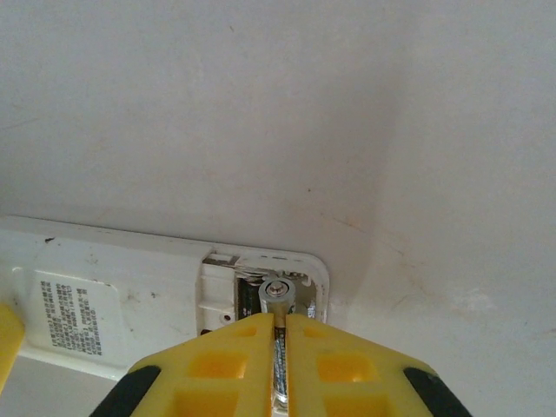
Q1. In terms of distance from the camera, does the point at (42,337) exceed the point at (354,167)? (yes/no)
A1. Yes.

Q2. I need to know: is the point at (463,229) nearer the camera than the point at (23,131) is? (yes/no)
A2. Yes.

Q3. Tell me how far into the scene the point at (334,322) sits, measured from the camera. I need it in centimeters. Number only.
A3. 10.8

Q4. Give me the direct distance from the point at (42,337) to the point at (354,167). I need it in centimeters. Number only.
A4. 11.9

Q5. Using depth, how far is the point at (199,300) from the point at (23,131) in centimeters? Number only.
A5. 8.8

Q6. I'd like the distance from the camera to the point at (371,264). I need it in centimeters. Number only.
A6. 10.0

Q7. the depth at the point at (199,300) in centimeters? Number only.
A7. 9.8

